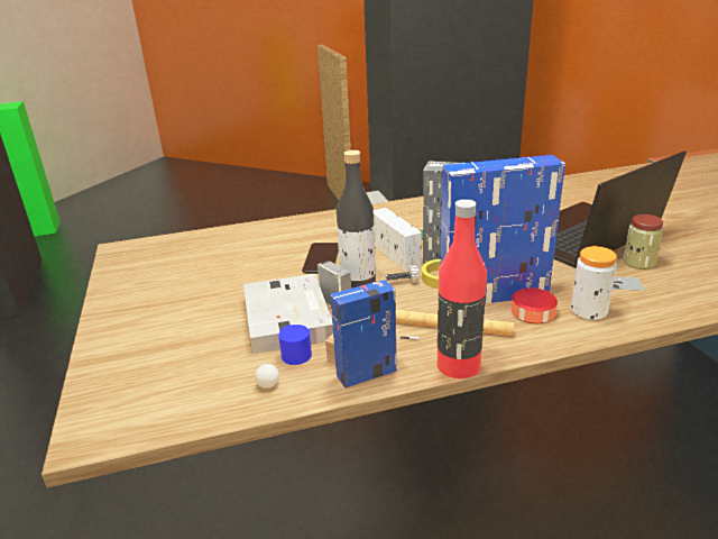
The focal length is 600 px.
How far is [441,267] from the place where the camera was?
94.4 cm

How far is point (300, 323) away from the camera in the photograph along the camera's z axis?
3.630ft

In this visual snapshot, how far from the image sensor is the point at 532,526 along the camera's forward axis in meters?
1.603

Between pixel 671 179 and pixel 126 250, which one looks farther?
pixel 126 250

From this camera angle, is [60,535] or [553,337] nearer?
[553,337]

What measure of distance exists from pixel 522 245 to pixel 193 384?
66.3 centimetres

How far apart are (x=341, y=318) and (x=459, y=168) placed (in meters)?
0.372

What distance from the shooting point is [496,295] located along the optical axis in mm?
1204

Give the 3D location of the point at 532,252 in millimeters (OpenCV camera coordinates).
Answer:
(340, -34, 1169)

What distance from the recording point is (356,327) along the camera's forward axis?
37.38 inches

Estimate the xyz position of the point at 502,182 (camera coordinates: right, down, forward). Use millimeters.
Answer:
(262, -159, 1089)

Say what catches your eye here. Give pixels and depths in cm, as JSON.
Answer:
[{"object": "box", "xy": [285, 310], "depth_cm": 115.0}, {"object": "bolt", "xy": [405, 275], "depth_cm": 128.4}]

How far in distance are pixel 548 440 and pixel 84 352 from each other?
139.6cm

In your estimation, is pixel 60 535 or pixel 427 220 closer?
pixel 427 220

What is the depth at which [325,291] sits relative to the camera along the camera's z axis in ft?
4.022

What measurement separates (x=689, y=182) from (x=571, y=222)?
51.6 centimetres

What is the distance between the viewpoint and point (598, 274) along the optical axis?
3.570ft

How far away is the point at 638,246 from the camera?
1.282 metres
